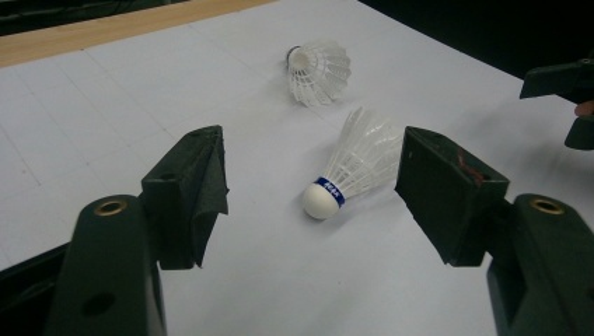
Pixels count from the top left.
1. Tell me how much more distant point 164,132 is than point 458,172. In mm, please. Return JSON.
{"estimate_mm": 169}
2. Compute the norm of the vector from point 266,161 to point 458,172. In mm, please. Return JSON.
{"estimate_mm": 178}
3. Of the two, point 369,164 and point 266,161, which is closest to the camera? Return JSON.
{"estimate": "point 369,164"}
